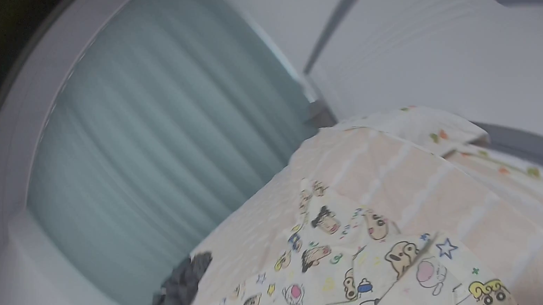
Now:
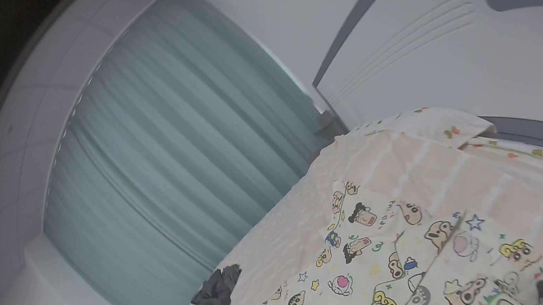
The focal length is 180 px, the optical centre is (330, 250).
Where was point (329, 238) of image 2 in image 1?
[291, 241]
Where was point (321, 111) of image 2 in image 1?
[312, 100]
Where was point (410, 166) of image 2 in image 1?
[384, 171]
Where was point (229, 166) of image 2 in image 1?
[212, 148]
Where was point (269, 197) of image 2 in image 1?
[253, 185]
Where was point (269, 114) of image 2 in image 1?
[259, 97]
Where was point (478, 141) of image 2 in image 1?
[468, 149]
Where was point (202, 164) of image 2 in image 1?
[184, 144]
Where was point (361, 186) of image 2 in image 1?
[329, 188]
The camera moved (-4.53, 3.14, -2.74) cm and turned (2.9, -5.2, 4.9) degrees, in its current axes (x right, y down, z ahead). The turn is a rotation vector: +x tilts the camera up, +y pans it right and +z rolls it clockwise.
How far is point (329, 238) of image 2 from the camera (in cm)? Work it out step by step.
Same point in image 1: (291, 241)
Lens distortion: small
Corrected for the turn = (291, 241) rotated by (-2.9, 5.2, -4.9) degrees = (308, 253)
Parallax in x = 308 - 329 = -21 px
Pixels from centre = 308 - 330 = -22 px
Depth = (focal length * move right - pixels from centre * move ahead) / parallax = (180 * (-4.53) - (-22) * (-2.74)) / (-21) = (-815.4 - 60.28) / (-21) = -875.68 / (-21) = 41.7 cm
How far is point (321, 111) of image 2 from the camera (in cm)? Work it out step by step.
Same point in image 1: (312, 100)
Lens distortion: too large to triangulate
Estimated depth: about 122.8 cm
